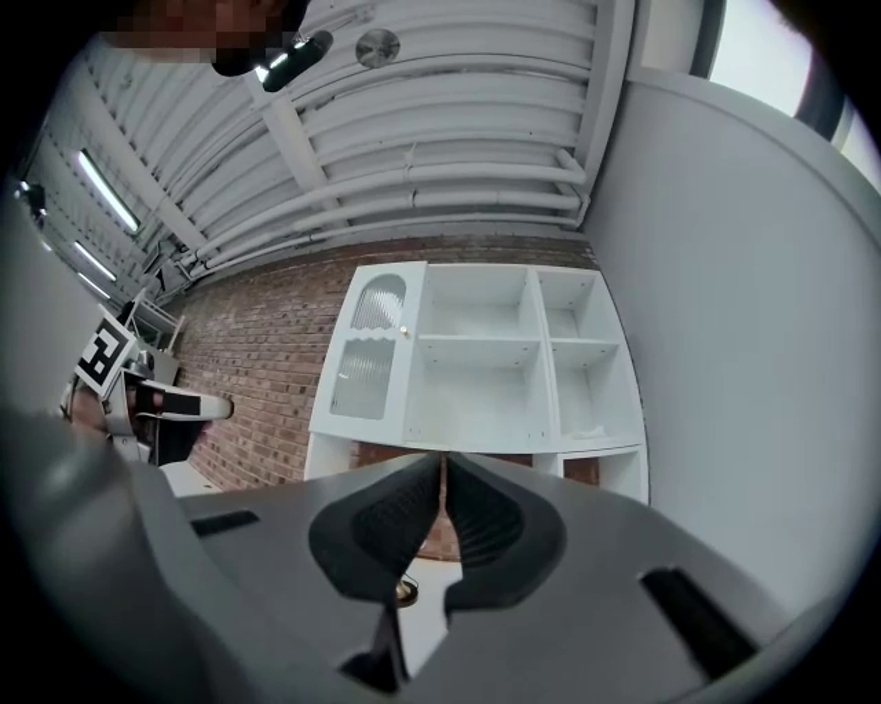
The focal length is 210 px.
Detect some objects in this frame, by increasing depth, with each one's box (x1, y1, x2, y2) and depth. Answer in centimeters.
1. white cabinet: [306, 263, 647, 500]; 76.4 cm
2. white pipe: [183, 164, 586, 264]; 91.5 cm

